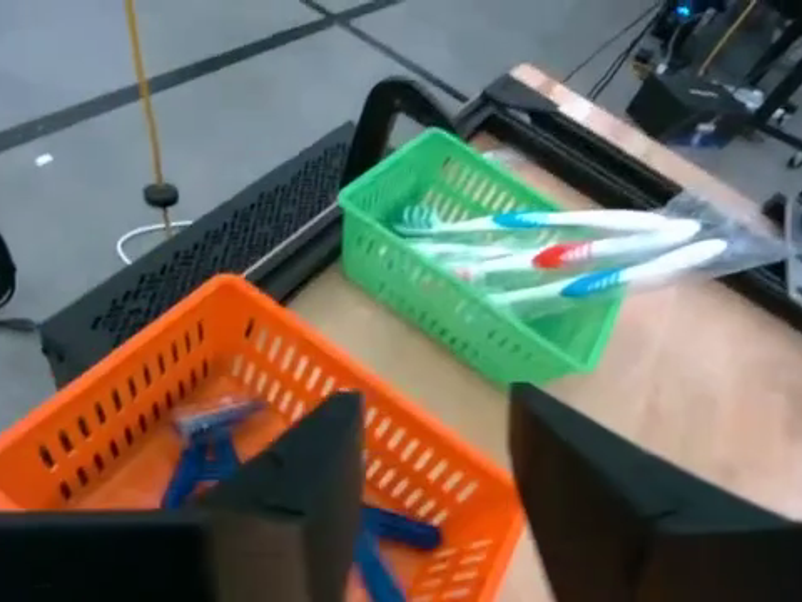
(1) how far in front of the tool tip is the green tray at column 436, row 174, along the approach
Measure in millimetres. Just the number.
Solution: 251
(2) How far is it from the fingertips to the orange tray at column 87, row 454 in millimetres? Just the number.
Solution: 135
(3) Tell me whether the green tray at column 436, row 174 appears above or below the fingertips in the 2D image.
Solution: above
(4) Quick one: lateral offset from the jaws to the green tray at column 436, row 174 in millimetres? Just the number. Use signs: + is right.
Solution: +22
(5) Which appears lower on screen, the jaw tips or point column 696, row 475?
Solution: point column 696, row 475
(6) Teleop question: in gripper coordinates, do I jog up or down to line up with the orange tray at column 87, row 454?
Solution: down
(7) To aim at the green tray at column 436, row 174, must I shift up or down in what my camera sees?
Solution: up
